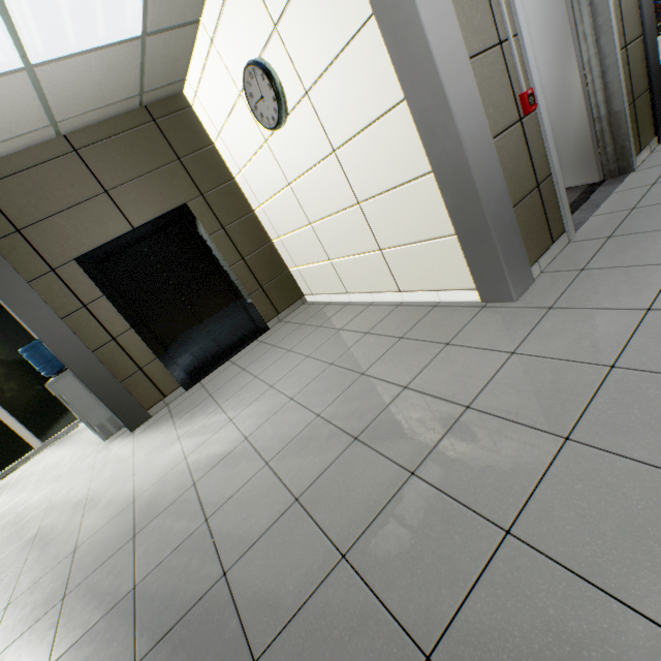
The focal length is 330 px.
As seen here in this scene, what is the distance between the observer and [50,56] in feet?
8.74

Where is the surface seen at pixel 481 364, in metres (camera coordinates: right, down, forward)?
(0.97, 0.22, 2.12)

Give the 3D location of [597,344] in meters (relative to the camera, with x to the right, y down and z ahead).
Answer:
(1.45, 0.08, 1.79)

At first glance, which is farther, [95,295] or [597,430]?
[95,295]

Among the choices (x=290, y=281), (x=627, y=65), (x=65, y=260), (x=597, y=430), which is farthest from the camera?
(x=290, y=281)

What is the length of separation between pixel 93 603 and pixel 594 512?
2.74 meters

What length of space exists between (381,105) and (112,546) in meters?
3.77

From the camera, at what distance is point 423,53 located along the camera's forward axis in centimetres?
194

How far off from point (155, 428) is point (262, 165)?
3.46 m

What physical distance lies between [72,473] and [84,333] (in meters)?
1.78

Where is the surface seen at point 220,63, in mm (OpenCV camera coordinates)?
(-1146, -2782, 3443)

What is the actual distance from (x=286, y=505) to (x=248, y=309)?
3500mm

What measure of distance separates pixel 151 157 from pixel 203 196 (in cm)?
74

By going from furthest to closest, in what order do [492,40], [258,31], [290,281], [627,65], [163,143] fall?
[290,281], [163,143], [627,65], [258,31], [492,40]

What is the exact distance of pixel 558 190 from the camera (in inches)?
107

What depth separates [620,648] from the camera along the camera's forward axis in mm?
896

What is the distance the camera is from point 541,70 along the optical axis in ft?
11.5

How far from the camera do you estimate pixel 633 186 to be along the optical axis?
3.16 metres

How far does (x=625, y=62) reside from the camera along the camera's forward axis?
125 inches

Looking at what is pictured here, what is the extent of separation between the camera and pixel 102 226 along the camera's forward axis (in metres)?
4.04

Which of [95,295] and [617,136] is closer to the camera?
[617,136]

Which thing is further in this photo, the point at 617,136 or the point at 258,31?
the point at 617,136

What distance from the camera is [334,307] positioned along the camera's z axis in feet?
14.9
